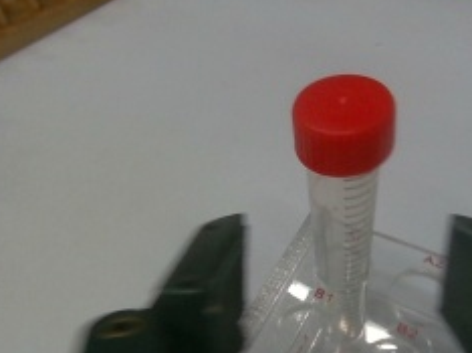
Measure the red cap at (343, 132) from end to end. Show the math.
Physical size: about 2.1 cm
Opposite edges: (343, 75), (343, 176)
Size in pixels = 176 - 75 = 101 px
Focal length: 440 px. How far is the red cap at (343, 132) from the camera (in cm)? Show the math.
Distance = focal length * physical size / size in pixels = 440 * 2.1 / 101 = 9.1 cm
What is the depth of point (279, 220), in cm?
23.1
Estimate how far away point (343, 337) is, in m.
0.19
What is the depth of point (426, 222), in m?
0.23
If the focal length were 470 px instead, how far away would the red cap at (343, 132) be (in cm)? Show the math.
Distance = focal length * physical size / size in pixels = 470 * 2.1 / 101 = 9.8 cm
